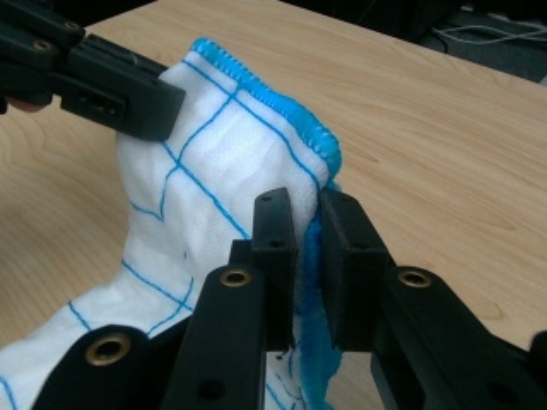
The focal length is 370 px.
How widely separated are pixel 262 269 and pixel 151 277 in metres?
0.136

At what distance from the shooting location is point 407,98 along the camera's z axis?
1.107 feet

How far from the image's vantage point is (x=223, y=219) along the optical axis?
108 mm

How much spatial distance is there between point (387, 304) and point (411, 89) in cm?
32.2

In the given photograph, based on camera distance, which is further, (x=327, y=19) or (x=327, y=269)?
(x=327, y=19)

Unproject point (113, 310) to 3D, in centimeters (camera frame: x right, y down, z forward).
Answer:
(-8.3, 5.5, 19.1)

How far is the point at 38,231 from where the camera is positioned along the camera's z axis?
245 mm

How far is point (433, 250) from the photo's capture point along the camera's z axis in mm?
227

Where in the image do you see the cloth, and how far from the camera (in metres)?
[221, 161], 0.115 metres

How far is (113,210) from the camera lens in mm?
255

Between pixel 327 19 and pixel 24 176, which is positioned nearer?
pixel 24 176

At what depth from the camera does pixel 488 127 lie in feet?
1.001

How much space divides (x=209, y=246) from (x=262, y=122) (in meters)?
0.042

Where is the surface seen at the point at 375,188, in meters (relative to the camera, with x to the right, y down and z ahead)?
(0.071, -0.011, 0.263)

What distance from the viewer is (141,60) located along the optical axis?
14.0 centimetres

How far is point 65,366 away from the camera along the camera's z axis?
0.052m

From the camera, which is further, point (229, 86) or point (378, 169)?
point (378, 169)

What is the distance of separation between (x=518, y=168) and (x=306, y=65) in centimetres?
21.4
